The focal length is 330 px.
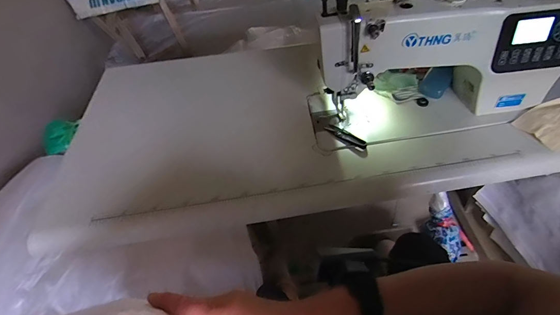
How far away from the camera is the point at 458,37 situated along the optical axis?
1.706 ft

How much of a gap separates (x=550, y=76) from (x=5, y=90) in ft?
6.184

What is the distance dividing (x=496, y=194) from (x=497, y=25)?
2.074ft

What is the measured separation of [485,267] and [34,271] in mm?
1001

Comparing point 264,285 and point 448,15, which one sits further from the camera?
point 264,285

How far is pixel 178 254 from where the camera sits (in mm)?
914

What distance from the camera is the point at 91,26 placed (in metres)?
2.237

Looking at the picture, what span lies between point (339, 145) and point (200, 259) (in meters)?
0.531

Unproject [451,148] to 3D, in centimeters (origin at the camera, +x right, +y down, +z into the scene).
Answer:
(32.5, -1.7, 59.0)

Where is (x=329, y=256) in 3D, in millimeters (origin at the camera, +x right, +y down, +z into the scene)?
(56, 108, 360)

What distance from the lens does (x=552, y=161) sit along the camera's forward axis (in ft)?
1.826

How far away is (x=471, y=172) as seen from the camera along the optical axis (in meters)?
0.560

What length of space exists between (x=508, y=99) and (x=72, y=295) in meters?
1.075

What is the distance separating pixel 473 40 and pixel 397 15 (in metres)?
0.137

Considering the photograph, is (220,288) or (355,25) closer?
(355,25)

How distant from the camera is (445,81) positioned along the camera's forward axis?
736mm

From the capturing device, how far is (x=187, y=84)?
775 millimetres

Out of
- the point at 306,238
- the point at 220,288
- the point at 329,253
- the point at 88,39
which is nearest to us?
the point at 329,253

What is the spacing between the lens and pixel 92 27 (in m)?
2.248

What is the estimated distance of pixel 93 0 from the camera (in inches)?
82.53

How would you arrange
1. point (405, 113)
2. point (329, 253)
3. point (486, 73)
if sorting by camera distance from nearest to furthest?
point (329, 253) < point (486, 73) < point (405, 113)

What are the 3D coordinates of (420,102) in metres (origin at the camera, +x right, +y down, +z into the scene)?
(0.309, -0.120, 0.694)

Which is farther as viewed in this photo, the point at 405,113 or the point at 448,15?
the point at 405,113
